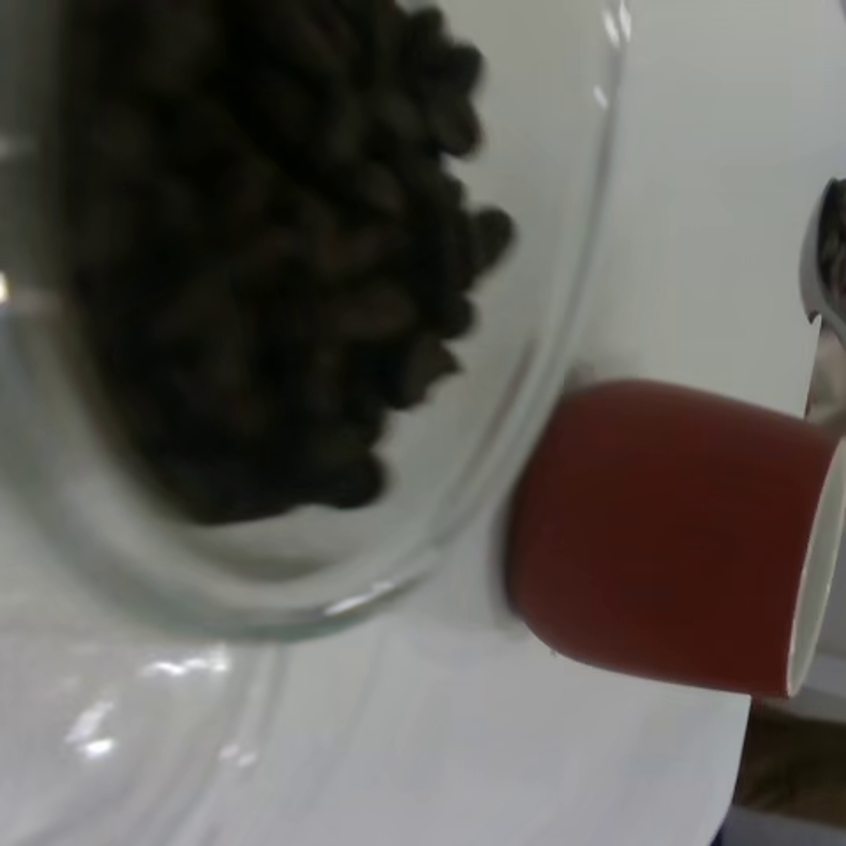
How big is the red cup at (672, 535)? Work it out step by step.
Real size ~ 8.8 cm
Opposite edges: (640, 675), (706, 393)
Size in pixels = sqrt((706 - 640)**2 + (675 - 393)**2) = 290 px
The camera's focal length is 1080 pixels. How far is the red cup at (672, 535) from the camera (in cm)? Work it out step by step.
Distance from the camera = focal length * real size / size in pixels = 1080 * 8.8 / 290 = 32.8 cm
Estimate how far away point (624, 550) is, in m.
0.312
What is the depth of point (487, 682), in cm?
34.2
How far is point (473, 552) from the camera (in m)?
0.313
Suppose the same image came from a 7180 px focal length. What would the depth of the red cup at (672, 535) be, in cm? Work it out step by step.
Distance from the camera = focal length * real size / size in pixels = 7180 * 8.8 / 290 = 217.9 cm
